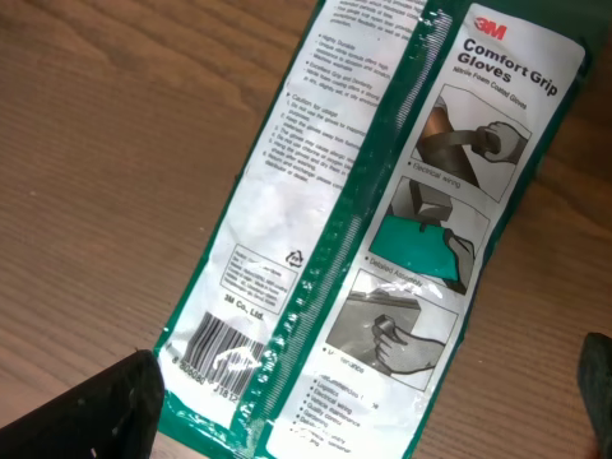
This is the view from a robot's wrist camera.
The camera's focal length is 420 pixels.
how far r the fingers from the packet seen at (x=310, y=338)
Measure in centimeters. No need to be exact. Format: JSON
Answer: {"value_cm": 10}
